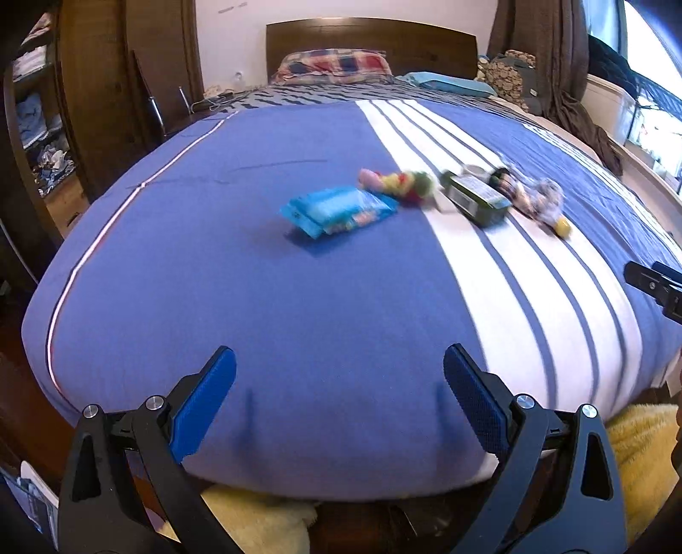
Q1. Tell which is farther away: the point at (542,256) or the point at (381,331).
A1. the point at (542,256)

Q2. Which one's nearer, the point at (215,458) or the point at (472,241)?
A2. the point at (215,458)

Q3. What's the depth to the point at (554,292)? Measure in cm.
A3. approx. 16.0 cm

Q4. What is the depth value of the point at (384,112)? Measure in cm.
A4. approx. 57.2 cm

Q5. Tell me how far into the scene the point at (537,310) sits, measured from the camera. Measure in cm.
A5. approx. 15.1 cm

Q6. Between the point at (215,458) and the point at (384,112), how far is it? Measure in cm.
A6. approx. 71.6 cm

